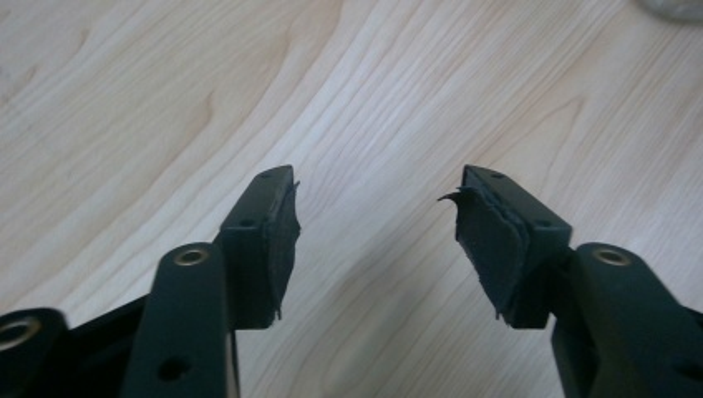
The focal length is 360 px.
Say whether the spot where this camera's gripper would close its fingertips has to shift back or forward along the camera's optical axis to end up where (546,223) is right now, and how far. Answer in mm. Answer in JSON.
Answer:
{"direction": "back", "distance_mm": 36}

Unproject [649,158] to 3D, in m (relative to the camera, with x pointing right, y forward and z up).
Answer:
(0.116, 0.139, 0.016)

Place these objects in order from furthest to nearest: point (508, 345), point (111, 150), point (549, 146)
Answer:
point (111, 150) > point (549, 146) > point (508, 345)

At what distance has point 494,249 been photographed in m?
0.088

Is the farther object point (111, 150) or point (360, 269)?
point (111, 150)

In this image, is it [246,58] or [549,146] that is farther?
[246,58]

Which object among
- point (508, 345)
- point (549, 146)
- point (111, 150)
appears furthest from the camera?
point (111, 150)

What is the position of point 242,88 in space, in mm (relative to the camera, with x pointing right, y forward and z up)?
(-53, 174, 54)

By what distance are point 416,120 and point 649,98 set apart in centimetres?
9.6

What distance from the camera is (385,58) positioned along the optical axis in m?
0.172

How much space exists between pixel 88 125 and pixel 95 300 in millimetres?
89

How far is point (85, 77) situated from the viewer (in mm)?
189

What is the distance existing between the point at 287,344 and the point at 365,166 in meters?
0.075

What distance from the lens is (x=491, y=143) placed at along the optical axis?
0.149 m

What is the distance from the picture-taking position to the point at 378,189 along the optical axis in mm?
146

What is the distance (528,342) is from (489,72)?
0.114m

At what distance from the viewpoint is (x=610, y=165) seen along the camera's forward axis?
0.459 ft

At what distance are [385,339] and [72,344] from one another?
9.0 centimetres

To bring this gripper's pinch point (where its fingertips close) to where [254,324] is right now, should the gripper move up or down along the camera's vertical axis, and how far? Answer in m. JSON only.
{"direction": "down", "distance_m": 0.027}

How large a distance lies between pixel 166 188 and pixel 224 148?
30 millimetres

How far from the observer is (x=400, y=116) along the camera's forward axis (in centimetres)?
15.9

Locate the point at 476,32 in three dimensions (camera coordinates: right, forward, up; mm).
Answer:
(60, 172, 80)

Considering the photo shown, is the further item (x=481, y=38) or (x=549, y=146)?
(x=481, y=38)

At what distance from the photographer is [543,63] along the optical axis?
0.529 feet

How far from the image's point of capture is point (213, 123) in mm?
168

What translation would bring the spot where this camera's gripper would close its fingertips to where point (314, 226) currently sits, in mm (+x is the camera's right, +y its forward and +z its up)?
(-25, 31, -9)

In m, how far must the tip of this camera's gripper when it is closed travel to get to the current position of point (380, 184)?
0.036
